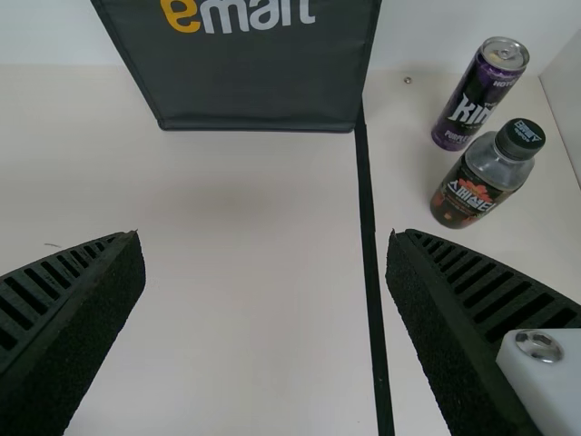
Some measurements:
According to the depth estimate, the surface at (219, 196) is 19.2 inches from the camera.
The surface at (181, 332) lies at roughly 16.2 inches from the camera.
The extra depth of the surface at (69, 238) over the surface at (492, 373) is 15.6 inches.
